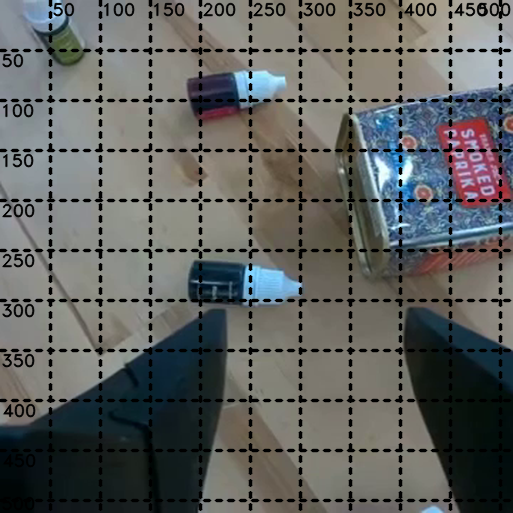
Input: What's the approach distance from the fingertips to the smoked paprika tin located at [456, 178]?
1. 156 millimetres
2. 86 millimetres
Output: 2
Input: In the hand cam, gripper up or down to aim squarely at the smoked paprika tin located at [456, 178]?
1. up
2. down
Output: 1
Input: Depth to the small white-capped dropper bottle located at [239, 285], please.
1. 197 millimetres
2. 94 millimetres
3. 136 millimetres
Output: 1
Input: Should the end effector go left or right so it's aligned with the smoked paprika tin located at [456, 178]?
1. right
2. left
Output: 1
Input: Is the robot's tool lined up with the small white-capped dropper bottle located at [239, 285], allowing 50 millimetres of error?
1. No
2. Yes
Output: 2
